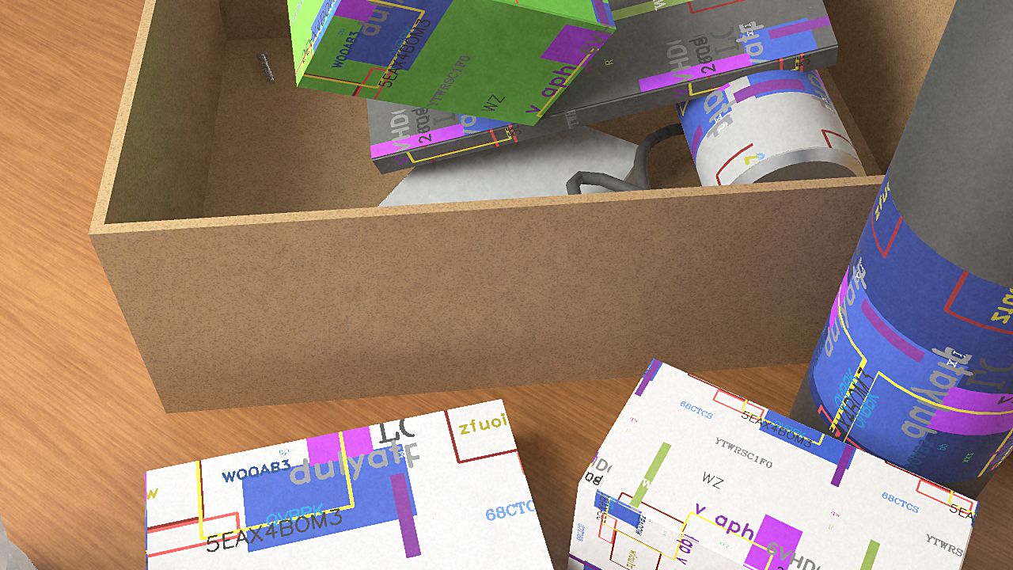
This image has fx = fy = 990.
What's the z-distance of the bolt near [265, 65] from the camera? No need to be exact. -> 63 centimetres
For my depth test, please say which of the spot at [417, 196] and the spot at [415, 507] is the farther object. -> The spot at [417, 196]
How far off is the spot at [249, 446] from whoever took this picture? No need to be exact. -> 45 centimetres
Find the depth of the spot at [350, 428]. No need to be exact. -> 46 centimetres
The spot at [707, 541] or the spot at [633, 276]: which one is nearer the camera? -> The spot at [707, 541]
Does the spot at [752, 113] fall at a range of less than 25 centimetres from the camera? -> No
